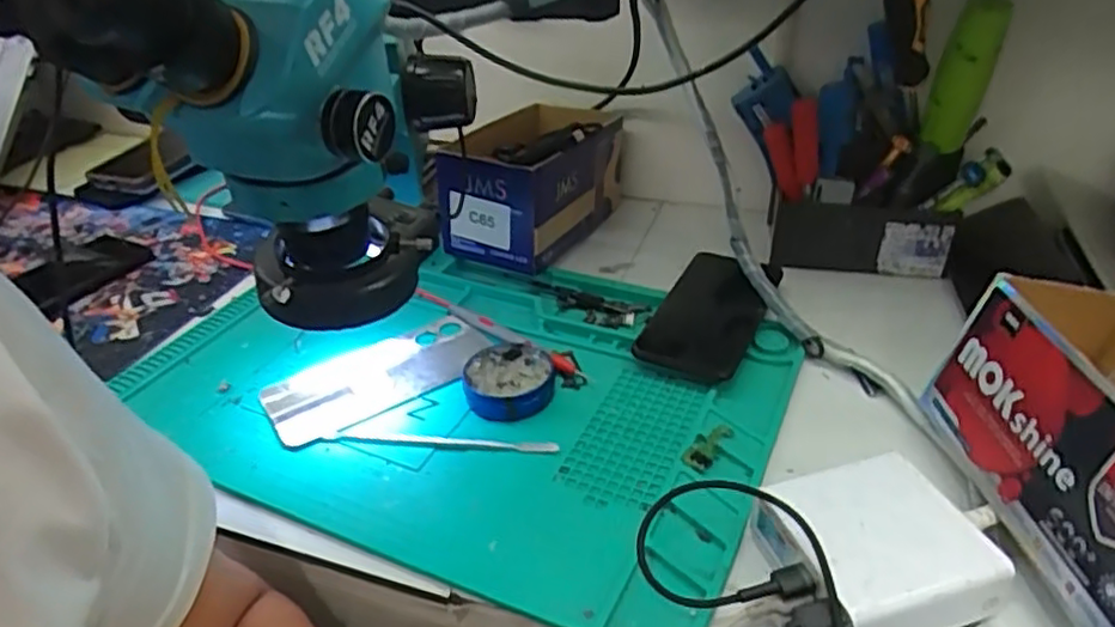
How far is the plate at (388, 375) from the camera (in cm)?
53.5
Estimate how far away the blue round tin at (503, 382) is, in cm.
51.2
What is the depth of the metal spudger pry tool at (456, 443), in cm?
47.8
